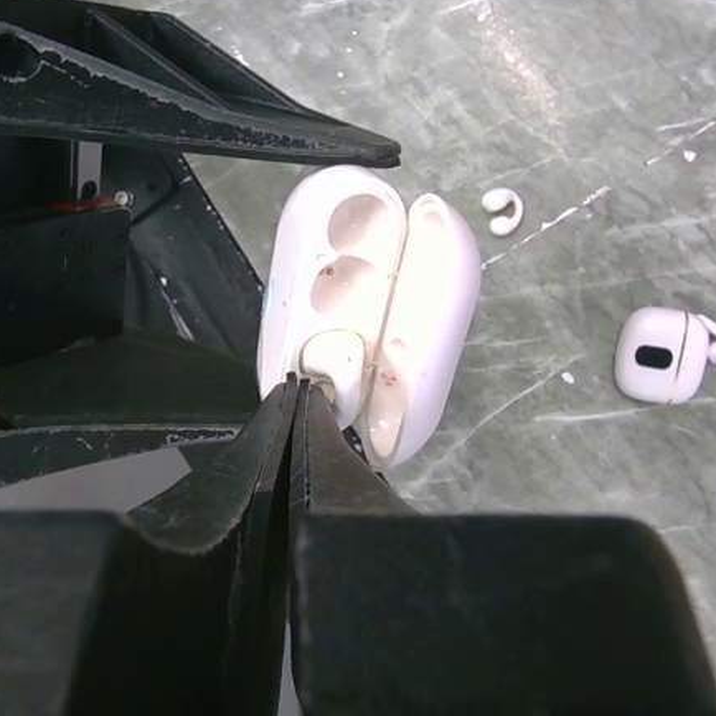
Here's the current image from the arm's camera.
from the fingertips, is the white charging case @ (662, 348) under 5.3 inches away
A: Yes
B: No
B
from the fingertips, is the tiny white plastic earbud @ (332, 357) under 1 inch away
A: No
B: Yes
B
